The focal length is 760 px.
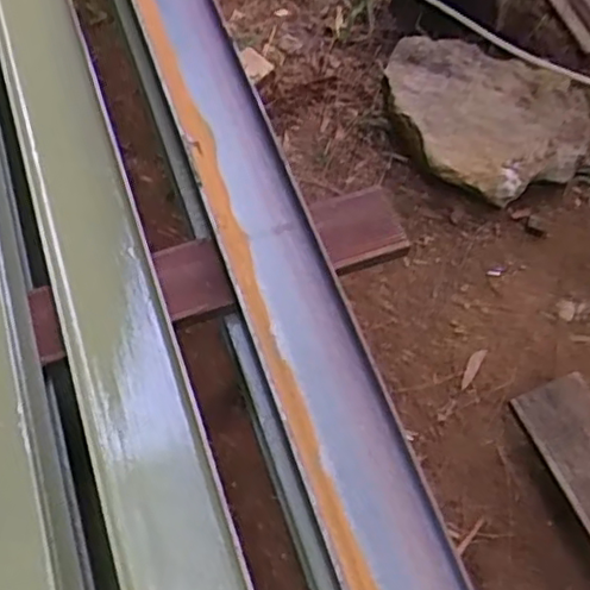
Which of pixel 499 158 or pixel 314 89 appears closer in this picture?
pixel 499 158

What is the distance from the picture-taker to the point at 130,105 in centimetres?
127.7

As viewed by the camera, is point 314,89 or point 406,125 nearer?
point 406,125

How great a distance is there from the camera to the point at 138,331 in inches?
28.80

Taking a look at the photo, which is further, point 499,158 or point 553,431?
point 499,158

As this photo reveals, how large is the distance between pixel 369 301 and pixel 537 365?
0.255 metres

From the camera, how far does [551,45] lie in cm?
136.2

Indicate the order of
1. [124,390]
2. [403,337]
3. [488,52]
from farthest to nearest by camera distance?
[488,52], [403,337], [124,390]

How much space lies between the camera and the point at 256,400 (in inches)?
29.71

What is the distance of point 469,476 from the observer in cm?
96.8

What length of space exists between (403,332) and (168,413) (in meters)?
0.487

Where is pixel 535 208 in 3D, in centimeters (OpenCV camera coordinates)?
(37.3, -13.3, 117.7)

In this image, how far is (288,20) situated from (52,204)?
74.1cm

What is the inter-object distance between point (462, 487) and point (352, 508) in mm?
355

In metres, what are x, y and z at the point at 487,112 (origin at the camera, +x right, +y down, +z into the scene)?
(0.295, -0.280, 1.174)

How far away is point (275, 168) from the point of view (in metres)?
0.853

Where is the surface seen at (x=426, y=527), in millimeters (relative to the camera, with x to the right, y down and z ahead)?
(111, 197, 636)

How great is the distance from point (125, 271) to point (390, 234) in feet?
0.935

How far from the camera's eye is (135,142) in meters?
1.243

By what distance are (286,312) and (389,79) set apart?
2.131 feet

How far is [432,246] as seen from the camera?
116.1cm

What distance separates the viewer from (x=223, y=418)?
99.2 centimetres

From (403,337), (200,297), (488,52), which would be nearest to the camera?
(200,297)
